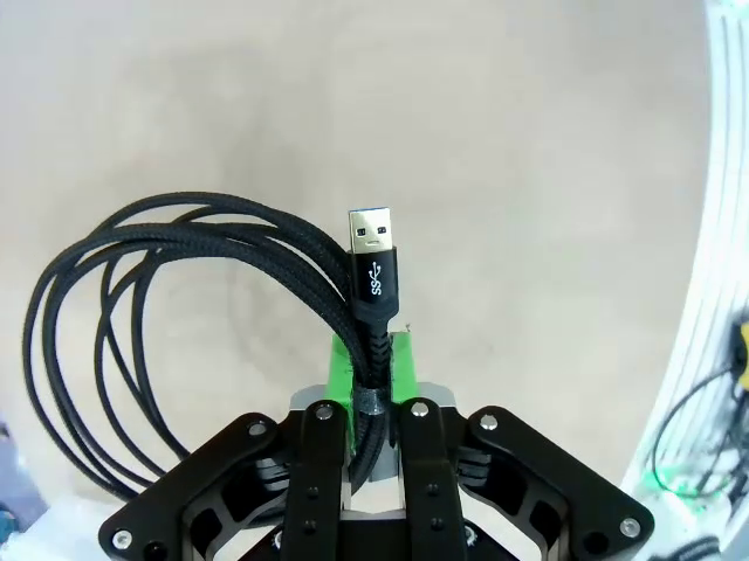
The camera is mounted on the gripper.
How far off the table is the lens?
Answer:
It's 0.226 metres up.
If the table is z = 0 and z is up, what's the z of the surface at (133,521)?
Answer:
Its height is 0.178 metres.
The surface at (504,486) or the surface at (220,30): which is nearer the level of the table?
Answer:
The surface at (220,30) is lower.
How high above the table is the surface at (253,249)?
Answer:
It's 0.099 metres up.
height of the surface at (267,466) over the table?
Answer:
Its height is 0.150 metres.
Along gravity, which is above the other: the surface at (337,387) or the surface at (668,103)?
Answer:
It's the surface at (337,387).
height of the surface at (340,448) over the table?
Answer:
It's 0.149 metres up.
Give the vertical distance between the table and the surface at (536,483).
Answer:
Its height is 0.159 metres.
